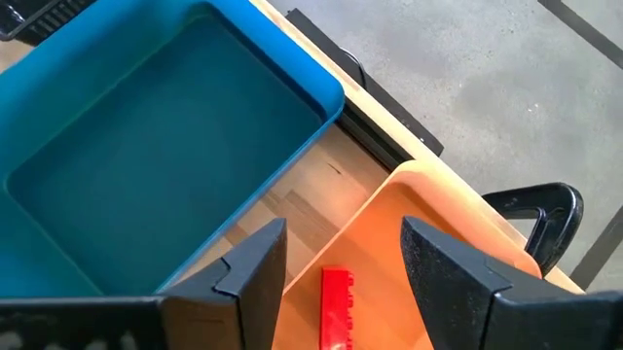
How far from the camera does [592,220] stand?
1.178m

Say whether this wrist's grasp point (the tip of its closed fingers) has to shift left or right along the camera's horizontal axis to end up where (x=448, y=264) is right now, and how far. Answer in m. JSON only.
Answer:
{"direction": "right", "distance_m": 0.020}

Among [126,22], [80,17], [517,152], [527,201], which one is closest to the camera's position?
[80,17]

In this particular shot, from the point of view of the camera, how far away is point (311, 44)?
30.3 cm

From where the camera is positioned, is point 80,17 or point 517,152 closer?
point 80,17

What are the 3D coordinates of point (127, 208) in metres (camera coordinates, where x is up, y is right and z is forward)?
(-0.027, -0.163, 0.268)

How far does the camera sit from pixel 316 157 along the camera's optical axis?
284mm

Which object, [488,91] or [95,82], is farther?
[488,91]

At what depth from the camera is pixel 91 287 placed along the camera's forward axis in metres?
0.255

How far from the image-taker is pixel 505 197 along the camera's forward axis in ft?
1.070

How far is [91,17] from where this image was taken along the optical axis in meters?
0.233

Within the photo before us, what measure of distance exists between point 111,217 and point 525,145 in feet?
4.483

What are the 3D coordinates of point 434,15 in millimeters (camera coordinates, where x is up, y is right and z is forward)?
(655, 477, 1271)

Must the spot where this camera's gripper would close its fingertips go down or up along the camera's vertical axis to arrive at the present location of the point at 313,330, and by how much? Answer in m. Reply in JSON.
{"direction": "down", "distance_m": 0.110}

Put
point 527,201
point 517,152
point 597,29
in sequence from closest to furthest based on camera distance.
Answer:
point 527,201, point 517,152, point 597,29

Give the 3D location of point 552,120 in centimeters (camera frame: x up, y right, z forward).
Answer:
(22.3, 92.7, 123.1)

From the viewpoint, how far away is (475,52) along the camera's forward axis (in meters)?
1.256

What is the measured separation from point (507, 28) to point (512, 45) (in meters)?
0.075

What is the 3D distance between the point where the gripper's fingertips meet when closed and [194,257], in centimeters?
14.4

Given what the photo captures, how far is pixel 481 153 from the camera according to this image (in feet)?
3.918

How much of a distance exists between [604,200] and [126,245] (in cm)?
156.2

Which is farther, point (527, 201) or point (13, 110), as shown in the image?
point (527, 201)

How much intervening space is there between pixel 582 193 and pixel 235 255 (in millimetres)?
1522

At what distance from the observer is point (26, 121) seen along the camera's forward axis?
246mm

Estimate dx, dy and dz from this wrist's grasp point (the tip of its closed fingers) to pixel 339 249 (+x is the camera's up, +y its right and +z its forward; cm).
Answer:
(-4.4, 0.9, 16.2)

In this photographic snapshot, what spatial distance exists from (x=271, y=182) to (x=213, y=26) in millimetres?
173

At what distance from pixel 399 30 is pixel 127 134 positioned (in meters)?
1.219
